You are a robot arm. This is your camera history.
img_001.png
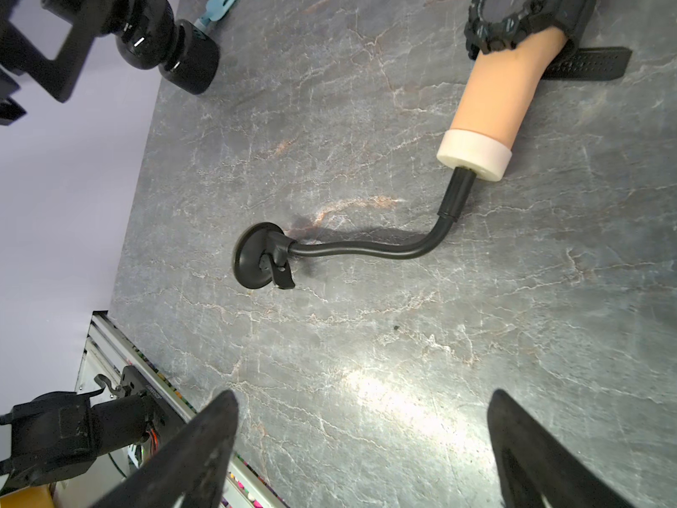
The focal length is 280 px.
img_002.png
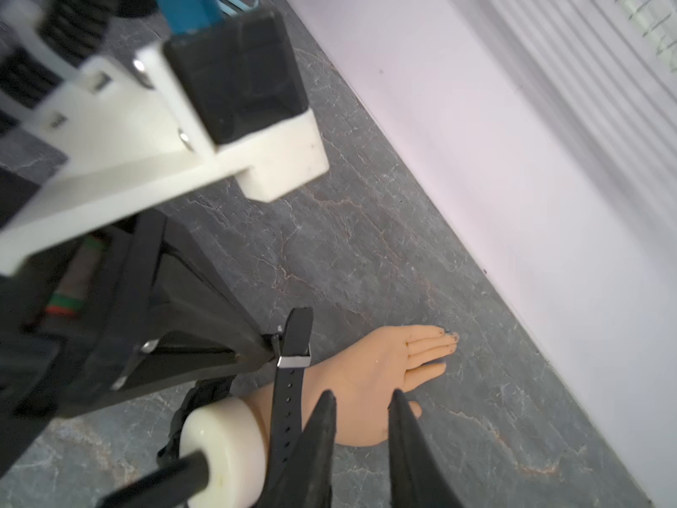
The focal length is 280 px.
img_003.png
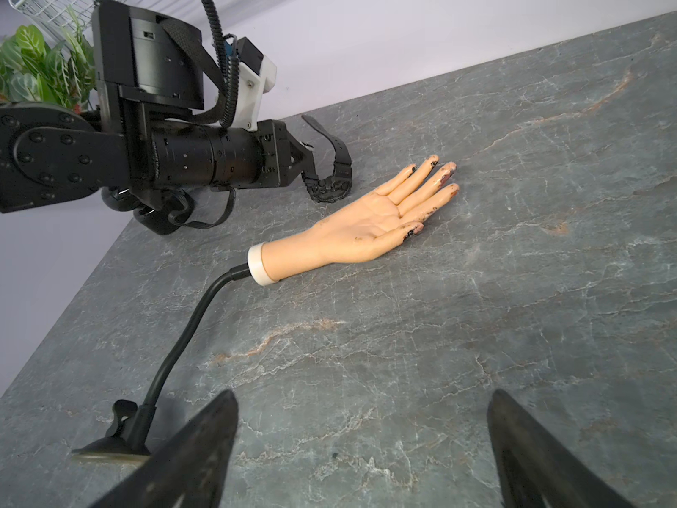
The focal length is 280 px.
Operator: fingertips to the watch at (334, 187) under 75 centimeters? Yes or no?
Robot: Yes.
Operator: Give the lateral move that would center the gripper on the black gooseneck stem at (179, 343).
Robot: For the black gooseneck stem at (179, 343): 20.7 centimeters left.
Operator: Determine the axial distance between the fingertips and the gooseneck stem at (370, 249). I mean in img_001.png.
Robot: About 15.8 centimeters.
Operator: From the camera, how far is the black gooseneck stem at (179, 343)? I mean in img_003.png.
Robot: Roughly 32.2 centimeters.
